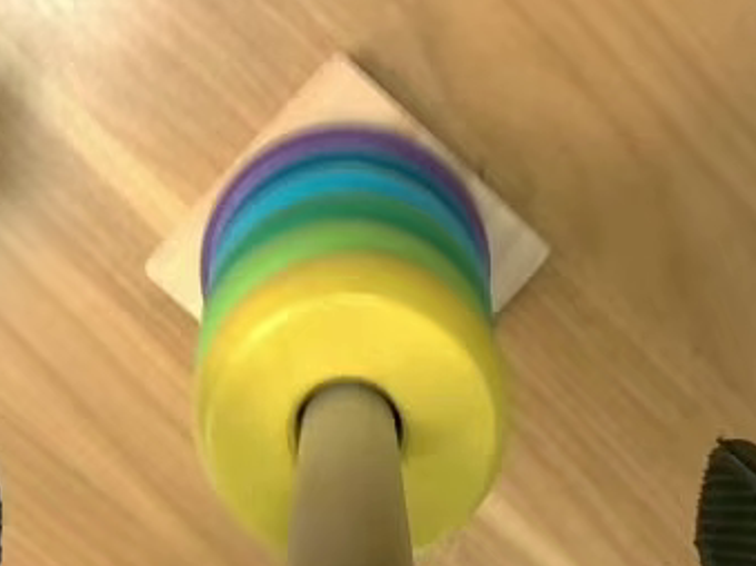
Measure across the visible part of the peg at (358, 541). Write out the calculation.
Real span ≈ 1.4 cm
Edge pixels: (288, 541), (409, 541)
Span in pixels = 409 - 288 = 121 px
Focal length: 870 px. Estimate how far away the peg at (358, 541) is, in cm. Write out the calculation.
Distance = focal length × real span / span in pixels = 870 × 1.4 / 121 = 10.1 cm
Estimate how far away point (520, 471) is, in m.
0.275
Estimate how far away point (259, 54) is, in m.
0.259
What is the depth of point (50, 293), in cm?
26.8
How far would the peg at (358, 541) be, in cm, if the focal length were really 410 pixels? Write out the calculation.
Distance = focal length × real span / span in pixels = 410 × 1.4 / 121 = 4.7 cm
